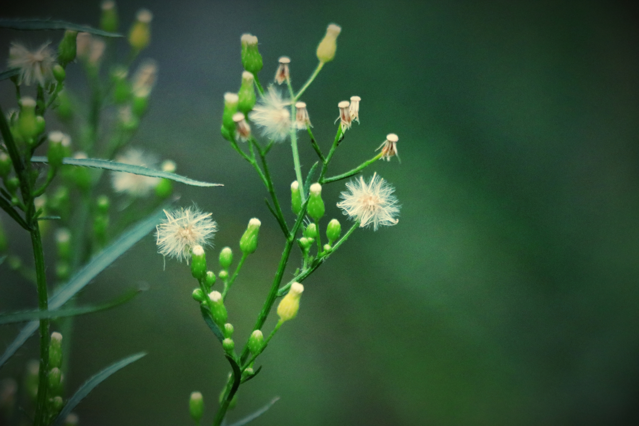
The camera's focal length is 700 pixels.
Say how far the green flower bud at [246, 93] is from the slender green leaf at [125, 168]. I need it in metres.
0.018 m.
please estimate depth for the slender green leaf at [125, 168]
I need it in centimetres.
8.2 cm.
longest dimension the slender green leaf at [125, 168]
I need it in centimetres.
2.3 cm.
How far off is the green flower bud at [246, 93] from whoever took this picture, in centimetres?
8.9 cm.
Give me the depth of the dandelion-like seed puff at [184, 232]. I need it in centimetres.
10.3 cm.
